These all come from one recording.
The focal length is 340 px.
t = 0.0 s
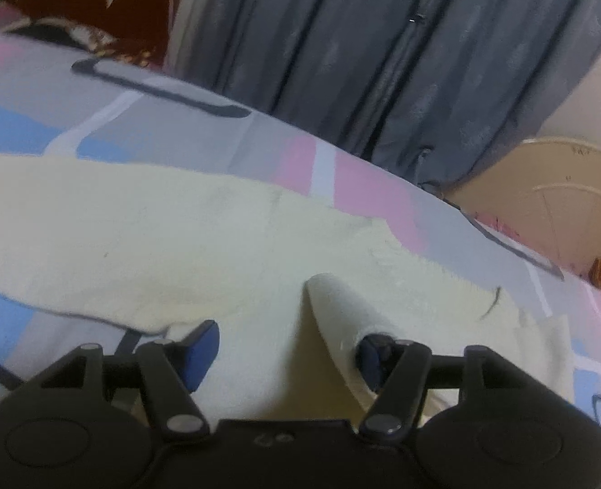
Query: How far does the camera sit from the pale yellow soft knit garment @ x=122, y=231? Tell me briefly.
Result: About 18.8 cm.
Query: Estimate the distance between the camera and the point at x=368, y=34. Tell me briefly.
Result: 96.5 cm, roughly.
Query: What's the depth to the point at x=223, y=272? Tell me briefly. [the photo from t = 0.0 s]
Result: 19.3 cm.
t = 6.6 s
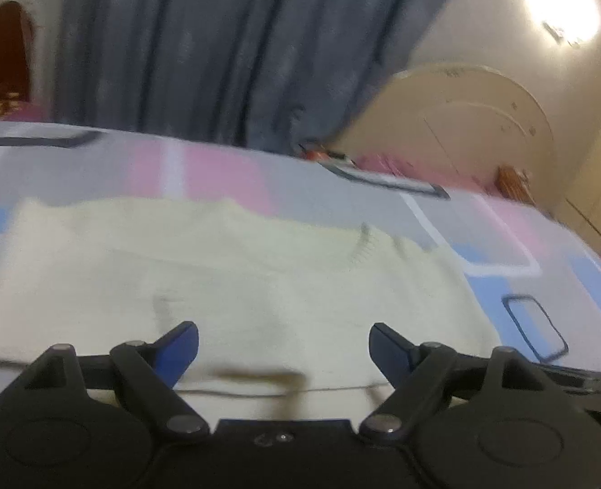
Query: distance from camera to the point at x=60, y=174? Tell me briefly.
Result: 26.6 cm.
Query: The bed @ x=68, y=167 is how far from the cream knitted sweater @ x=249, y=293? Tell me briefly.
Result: 23.6 cm
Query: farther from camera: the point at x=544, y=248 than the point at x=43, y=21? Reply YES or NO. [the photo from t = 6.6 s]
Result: NO
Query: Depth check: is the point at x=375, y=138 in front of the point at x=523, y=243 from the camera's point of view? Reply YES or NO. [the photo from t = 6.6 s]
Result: NO
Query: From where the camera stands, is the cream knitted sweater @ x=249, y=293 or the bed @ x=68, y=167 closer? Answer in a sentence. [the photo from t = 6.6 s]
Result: The cream knitted sweater sits closer.
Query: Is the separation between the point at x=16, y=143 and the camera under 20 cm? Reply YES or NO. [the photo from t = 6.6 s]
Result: NO
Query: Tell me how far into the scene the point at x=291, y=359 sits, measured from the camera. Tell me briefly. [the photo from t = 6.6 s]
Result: Estimated at 20.4 cm.
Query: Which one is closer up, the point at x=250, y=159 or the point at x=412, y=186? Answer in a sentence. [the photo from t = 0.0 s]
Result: The point at x=250, y=159 is the nearer one.
